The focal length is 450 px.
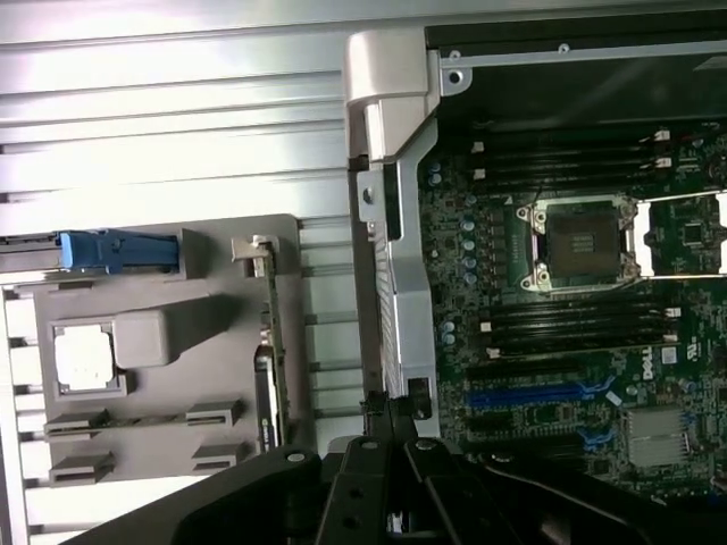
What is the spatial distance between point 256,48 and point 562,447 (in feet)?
1.349

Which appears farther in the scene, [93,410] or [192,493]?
[93,410]

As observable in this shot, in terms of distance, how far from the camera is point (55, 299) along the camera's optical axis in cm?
36.5

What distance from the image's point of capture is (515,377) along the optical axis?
35.6 centimetres

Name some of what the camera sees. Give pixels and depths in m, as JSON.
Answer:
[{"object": "gpu", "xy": [272, 340], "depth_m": 0.291}]

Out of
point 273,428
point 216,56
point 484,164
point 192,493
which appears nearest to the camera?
point 192,493

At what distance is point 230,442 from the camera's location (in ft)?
1.222

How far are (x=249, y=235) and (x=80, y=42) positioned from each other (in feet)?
0.698

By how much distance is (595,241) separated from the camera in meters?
0.354

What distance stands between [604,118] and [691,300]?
0.164 m

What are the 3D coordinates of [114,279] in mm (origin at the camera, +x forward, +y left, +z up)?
(365, 204, -2)

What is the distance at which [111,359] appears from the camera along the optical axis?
0.353 meters

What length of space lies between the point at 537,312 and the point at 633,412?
0.112 meters

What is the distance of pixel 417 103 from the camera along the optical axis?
203 mm

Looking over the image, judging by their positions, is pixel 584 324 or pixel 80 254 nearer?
pixel 80 254

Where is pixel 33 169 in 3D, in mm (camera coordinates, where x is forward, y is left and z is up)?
(369, 275, 91)

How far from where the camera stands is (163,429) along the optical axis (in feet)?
1.217

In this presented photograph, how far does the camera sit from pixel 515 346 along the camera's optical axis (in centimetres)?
35.3
